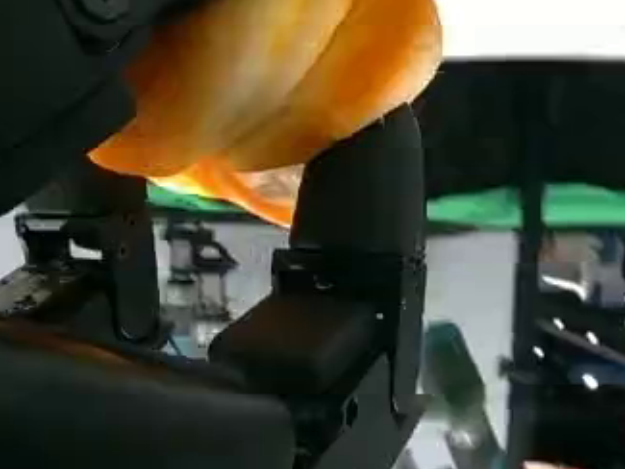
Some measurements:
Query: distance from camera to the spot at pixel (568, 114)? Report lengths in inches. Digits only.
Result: 30.2
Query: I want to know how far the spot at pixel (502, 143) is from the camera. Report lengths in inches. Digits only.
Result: 30.1
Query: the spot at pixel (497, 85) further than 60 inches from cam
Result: no
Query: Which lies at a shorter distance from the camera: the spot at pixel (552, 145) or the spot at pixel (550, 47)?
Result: spot at pixel (550, 47)
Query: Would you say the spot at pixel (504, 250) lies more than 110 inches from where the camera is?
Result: no
